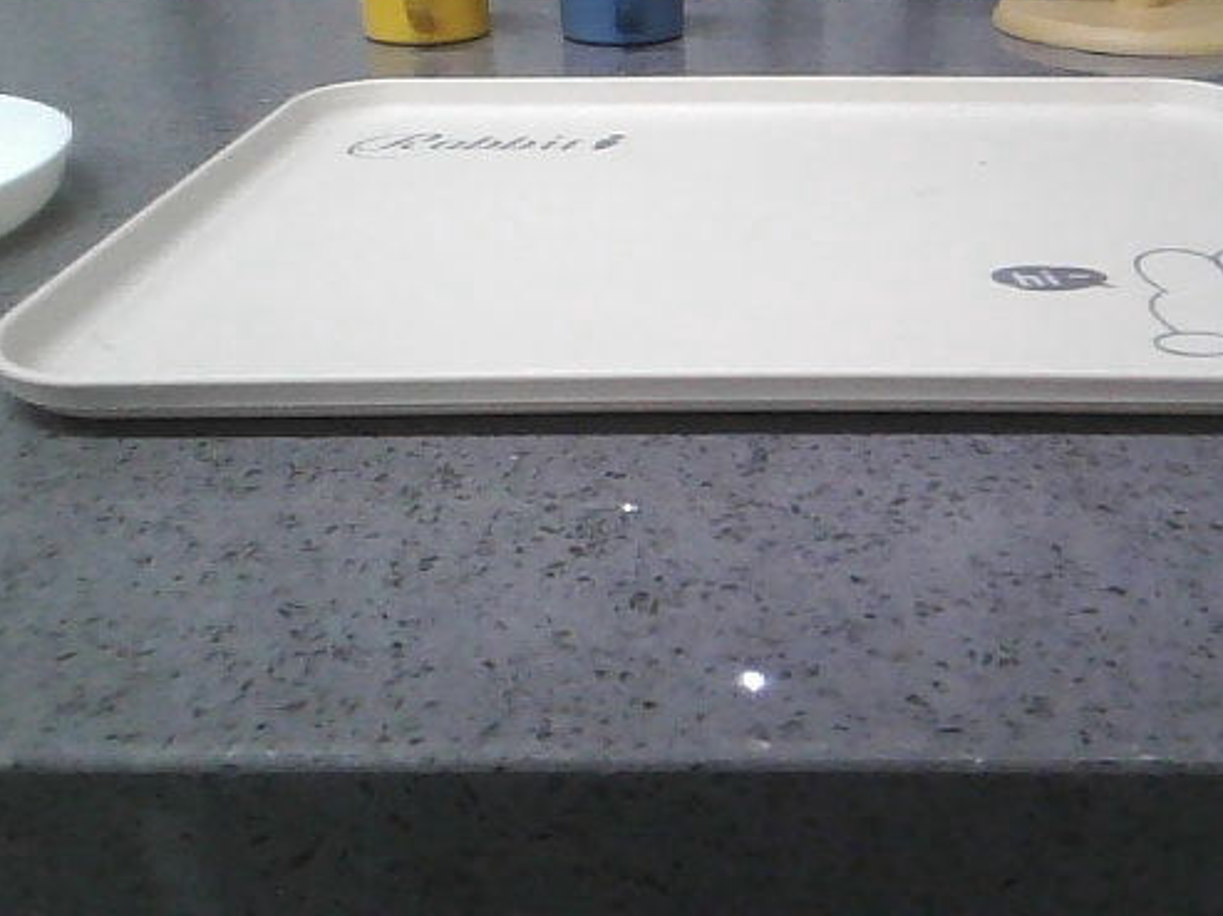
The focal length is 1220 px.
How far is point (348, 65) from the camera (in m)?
0.789
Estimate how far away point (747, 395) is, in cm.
26.6
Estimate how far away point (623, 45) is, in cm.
63.7
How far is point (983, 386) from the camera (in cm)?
26.3
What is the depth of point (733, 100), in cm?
50.6
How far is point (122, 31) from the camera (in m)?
0.781
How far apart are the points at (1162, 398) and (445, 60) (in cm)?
47.5
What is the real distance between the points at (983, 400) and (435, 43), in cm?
45.6
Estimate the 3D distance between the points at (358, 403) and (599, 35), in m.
0.406
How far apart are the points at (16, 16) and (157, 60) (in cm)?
8.7
